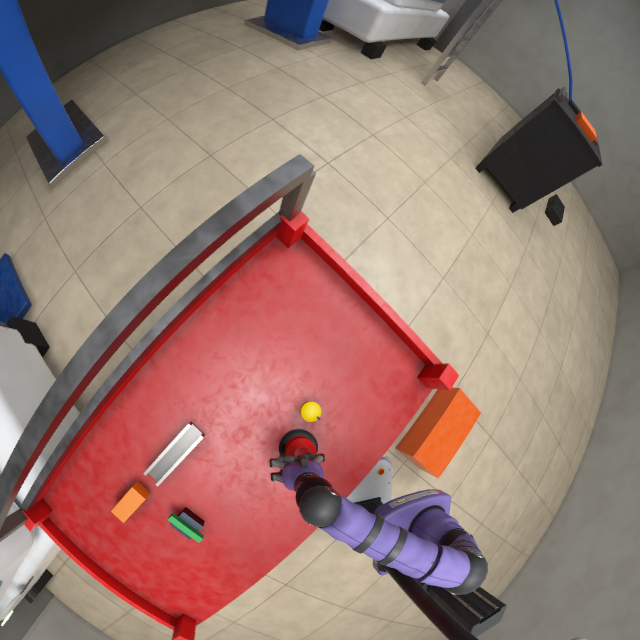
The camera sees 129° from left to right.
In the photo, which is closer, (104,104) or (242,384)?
(242,384)

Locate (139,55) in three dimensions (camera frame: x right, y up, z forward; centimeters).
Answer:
(-191.1, 280.1, 161.9)

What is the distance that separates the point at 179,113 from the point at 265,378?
2221 mm

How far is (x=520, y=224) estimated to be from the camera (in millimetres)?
2388

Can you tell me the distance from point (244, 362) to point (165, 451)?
0.330 meters

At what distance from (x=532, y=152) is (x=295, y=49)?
102.56 inches

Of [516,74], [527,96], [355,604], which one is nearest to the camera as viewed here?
[355,604]

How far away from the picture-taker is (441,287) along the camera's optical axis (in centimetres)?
193.7

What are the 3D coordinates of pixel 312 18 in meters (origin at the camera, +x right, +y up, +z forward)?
(-0.078, 3.147, 1.765)

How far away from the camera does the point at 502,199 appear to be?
2.369 m

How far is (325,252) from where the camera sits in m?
0.796

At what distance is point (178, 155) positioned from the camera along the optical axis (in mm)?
1594

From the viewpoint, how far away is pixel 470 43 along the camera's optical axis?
8.558 feet

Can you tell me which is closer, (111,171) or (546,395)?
(111,171)

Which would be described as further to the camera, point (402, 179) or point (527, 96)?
point (527, 96)

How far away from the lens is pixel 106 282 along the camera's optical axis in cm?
136.8

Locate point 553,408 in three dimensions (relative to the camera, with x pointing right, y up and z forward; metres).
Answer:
(2.422, -0.918, 2.152)

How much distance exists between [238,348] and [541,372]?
2.789 metres

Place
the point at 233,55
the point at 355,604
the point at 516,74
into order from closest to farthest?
1. the point at 355,604
2. the point at 233,55
3. the point at 516,74

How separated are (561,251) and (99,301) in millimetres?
4594

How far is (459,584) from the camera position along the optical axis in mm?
306

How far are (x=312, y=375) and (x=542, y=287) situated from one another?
9.372 ft

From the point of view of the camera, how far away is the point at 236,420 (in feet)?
2.324
